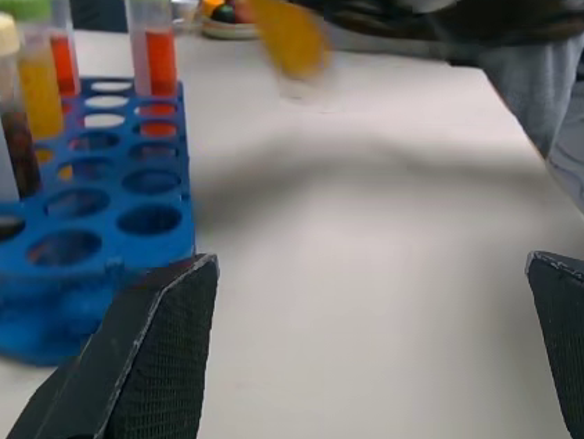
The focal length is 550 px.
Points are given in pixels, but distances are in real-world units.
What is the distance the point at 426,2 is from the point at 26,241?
0.23 metres

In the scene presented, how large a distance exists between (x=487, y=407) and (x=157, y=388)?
0.17 m

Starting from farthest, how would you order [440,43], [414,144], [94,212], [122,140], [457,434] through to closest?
[440,43], [414,144], [122,140], [94,212], [457,434]

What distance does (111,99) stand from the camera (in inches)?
14.81

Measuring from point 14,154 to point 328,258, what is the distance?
155 millimetres

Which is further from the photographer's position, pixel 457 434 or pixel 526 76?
pixel 526 76

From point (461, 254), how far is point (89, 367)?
0.873 feet

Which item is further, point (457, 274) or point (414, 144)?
point (414, 144)

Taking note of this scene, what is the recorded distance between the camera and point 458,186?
0.38m

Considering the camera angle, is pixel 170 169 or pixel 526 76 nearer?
pixel 170 169

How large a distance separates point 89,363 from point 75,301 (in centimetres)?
17.8

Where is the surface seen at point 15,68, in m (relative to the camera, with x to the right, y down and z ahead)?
(-0.110, -0.060, 0.225)

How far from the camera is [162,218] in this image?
0.812ft

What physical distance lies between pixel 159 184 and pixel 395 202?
0.15 m

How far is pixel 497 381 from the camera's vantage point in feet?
0.72

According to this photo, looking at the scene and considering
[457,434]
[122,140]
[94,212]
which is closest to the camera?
[457,434]

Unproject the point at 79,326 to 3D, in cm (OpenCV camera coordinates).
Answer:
(-8.6, 4.4, 22.7)

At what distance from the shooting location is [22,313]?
0.24 meters

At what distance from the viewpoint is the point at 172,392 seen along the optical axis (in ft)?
0.26

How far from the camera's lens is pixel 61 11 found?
0.34m

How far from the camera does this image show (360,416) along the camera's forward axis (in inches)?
8.01

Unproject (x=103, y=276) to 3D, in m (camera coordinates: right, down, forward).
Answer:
(-0.070, 0.021, 0.208)

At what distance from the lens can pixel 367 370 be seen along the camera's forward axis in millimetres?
223
